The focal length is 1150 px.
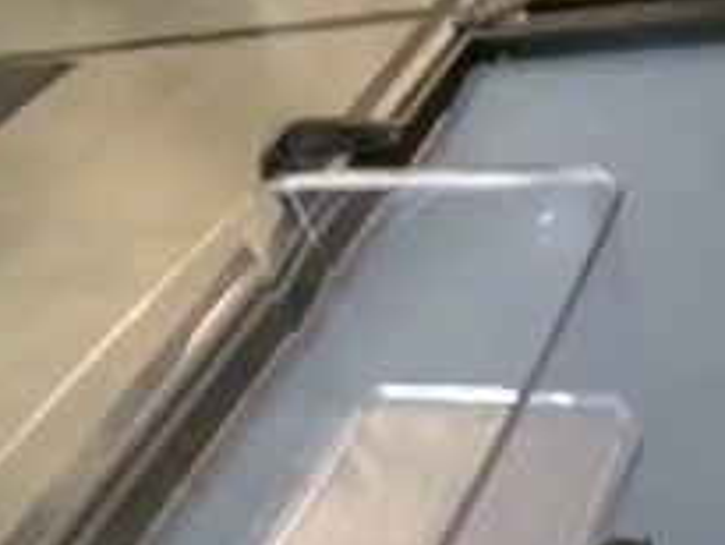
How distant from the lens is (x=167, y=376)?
0.51m

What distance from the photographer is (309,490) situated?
0.46 meters

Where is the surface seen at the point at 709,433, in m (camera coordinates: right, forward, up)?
(0.127, 0.407, -0.059)

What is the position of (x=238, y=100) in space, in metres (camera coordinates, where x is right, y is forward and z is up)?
(-0.298, 3.226, 0.441)

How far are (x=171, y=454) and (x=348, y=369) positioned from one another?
0.08 meters

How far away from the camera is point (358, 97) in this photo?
9.927 feet

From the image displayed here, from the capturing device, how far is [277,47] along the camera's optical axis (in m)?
3.46

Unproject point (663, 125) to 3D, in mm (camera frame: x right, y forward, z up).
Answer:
(161, 608, 80)

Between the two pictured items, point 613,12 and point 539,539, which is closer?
point 539,539

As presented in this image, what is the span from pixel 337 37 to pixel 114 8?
42.31 inches

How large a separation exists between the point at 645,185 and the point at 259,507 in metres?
0.25

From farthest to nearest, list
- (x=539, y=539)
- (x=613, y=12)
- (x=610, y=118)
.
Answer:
1. (x=613, y=12)
2. (x=610, y=118)
3. (x=539, y=539)

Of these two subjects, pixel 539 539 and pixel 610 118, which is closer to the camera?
pixel 539 539

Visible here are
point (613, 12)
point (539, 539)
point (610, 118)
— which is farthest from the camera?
point (613, 12)

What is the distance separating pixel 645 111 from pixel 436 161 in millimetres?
120

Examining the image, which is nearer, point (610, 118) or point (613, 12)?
point (610, 118)

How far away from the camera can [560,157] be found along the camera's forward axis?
0.61 m

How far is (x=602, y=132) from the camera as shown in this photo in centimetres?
62.3

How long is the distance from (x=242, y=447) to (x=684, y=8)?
1.283 feet

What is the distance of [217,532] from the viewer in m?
0.46

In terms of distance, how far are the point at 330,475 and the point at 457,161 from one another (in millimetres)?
248

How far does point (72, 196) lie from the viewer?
3053 millimetres

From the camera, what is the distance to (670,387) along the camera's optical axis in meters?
0.44
